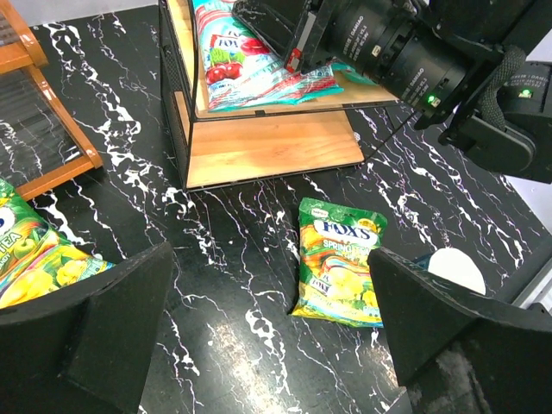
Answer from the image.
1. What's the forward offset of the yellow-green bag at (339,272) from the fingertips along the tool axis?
Roughly 143 mm
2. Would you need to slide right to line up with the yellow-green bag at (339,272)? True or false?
True
